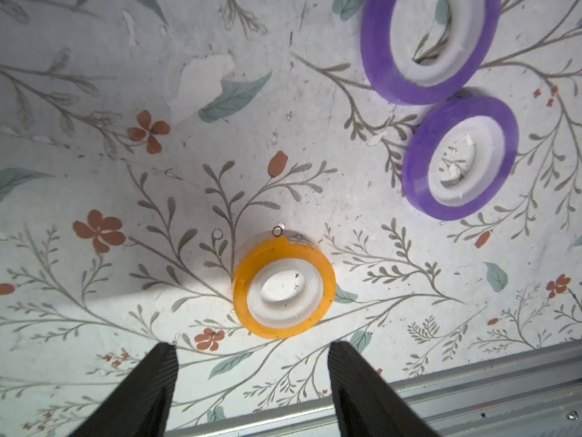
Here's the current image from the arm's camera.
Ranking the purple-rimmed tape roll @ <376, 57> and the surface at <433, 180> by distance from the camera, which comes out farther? the surface at <433, 180>
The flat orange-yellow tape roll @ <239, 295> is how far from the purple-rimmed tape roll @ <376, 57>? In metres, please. 0.119 m
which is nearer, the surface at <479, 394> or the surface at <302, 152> the surface at <302, 152>
